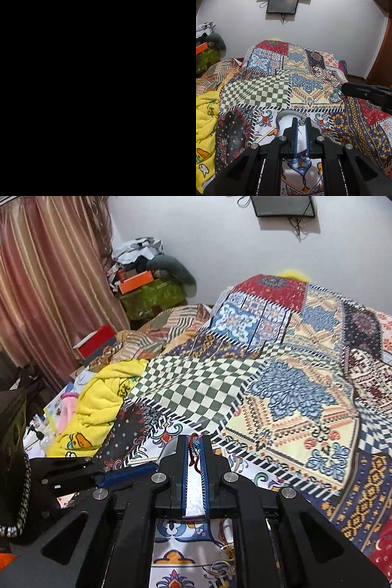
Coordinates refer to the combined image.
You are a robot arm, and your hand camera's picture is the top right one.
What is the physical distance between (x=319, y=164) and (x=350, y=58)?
1908mm

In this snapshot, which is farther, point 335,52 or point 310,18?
point 335,52

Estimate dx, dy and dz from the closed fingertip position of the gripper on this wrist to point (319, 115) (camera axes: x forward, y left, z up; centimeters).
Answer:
(11.5, -5.8, -1.6)

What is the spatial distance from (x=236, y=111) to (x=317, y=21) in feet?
4.863

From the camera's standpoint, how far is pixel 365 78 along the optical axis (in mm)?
1746

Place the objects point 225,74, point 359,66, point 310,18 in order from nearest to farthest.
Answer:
point 225,74, point 310,18, point 359,66

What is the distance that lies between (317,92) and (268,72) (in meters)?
0.317

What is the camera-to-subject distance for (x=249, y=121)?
20.1 cm

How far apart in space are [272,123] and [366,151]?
26.8cm

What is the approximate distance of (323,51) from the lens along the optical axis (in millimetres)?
1361

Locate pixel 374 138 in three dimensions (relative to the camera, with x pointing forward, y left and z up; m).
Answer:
(0.184, -0.246, -0.128)

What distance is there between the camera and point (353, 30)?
1.030 metres

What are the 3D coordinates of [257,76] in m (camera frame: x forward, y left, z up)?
(0.436, 0.184, 0.106)

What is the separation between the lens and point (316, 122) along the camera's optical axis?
0.231 meters

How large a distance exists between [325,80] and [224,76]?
0.806 m

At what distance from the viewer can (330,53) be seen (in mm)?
1385

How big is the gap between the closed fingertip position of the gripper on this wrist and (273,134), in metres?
0.098

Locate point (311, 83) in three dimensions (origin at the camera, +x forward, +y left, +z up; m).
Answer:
(0.304, -0.059, 0.049)

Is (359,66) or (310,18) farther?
(359,66)

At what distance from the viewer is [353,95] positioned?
0.106 meters

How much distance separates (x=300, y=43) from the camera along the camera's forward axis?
1248mm

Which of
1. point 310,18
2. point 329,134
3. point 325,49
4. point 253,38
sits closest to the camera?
point 329,134

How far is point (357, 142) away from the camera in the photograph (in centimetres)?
19.1

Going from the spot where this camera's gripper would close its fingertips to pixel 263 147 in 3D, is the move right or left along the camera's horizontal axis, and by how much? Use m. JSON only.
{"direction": "left", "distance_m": 0.039}

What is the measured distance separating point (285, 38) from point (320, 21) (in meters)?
0.596

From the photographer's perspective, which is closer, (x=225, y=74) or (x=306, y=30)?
(x=225, y=74)

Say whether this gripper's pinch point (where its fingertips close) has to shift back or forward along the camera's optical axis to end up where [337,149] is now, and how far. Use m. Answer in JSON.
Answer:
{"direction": "back", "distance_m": 0.067}
